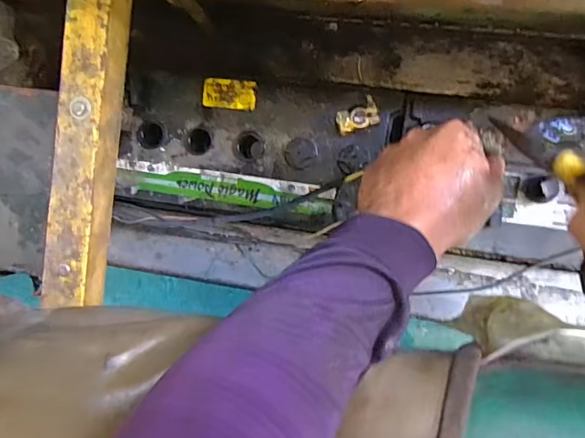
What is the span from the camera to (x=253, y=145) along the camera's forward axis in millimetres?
530

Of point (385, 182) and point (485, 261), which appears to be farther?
point (485, 261)

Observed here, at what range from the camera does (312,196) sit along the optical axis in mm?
525

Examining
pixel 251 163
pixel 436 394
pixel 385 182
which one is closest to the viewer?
pixel 436 394

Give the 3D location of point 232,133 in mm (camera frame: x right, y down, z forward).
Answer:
(-72, -103, 533)

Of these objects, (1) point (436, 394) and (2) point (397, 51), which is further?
(2) point (397, 51)

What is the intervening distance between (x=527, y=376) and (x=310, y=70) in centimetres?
42.4

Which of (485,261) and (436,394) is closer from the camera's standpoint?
(436,394)

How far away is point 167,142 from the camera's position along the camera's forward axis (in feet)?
1.78

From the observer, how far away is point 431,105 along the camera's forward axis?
0.51m

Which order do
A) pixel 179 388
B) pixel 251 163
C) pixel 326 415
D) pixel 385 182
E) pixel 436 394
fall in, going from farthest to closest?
pixel 251 163
pixel 385 182
pixel 436 394
pixel 326 415
pixel 179 388

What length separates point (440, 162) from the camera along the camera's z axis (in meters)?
0.32

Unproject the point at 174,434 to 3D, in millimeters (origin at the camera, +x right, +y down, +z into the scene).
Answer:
(-52, 95, 198)

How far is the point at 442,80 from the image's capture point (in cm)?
56.4

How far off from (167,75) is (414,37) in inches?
12.07

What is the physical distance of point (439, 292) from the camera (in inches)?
23.03

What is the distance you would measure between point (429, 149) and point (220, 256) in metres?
0.36

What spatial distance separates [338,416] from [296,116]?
354 mm

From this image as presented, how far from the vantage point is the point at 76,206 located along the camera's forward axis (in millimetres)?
368

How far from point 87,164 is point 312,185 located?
0.25 m

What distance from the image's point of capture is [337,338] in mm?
256

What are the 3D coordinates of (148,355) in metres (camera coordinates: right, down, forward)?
(-0.094, 0.089, 0.291)

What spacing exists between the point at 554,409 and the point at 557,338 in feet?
0.21
